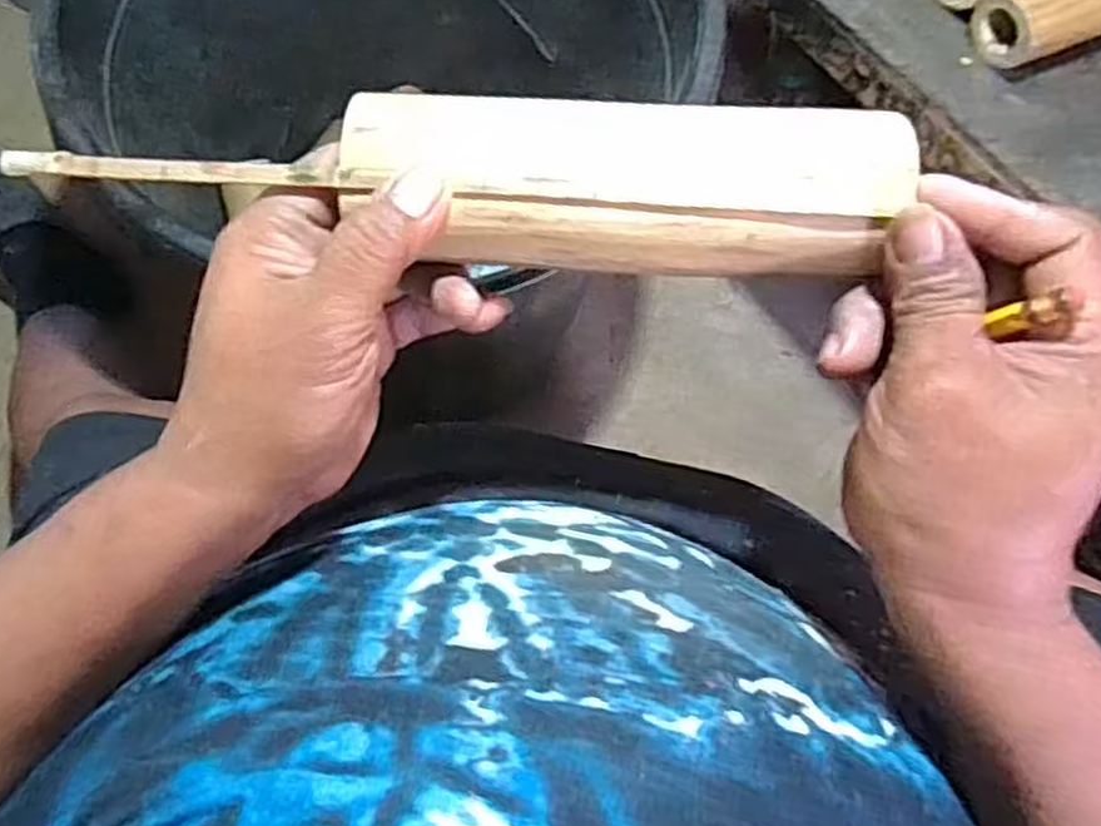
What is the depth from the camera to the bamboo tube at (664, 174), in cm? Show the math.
Edges: (333, 170), (918, 192)
Actual span parallel to the image plane ≈ 18.6 cm
Apparent span = √((918 - 333)² + (192 - 170)²) = 585 px
Focal length ≈ 910 px
Depth = focal length × actual span / apparent span = 910 × 18.6 / 585 = 28.9 cm
